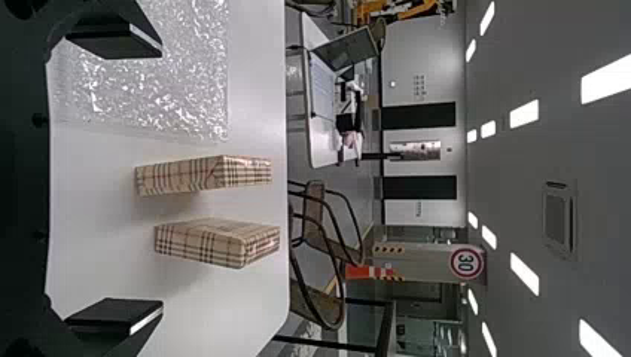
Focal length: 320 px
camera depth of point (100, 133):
29.5 centimetres
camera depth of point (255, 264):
57.2 centimetres
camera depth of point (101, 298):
29.2 centimetres
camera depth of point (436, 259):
763.0 centimetres
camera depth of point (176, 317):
38.0 centimetres
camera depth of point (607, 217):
279.6 centimetres
